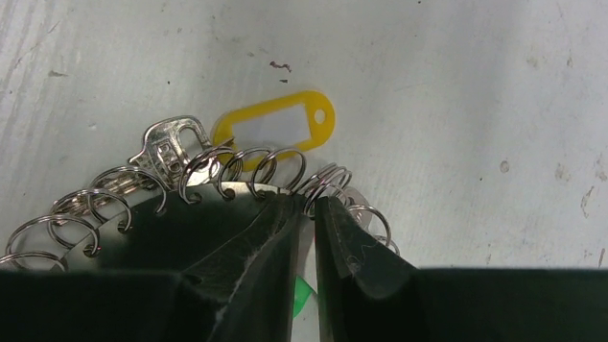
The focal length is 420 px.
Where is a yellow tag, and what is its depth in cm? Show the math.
Location: (292, 120)
Endpoints: (274, 99), (274, 146)
Apparent span = 146 − 99 = 47 px
True span ≈ 1.7 cm
Distance = focal length × true span / apparent span = 420 × 1.7 / 47 = 15.2 cm
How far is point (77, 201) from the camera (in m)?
0.13
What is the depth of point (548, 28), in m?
0.22
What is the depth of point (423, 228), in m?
0.19
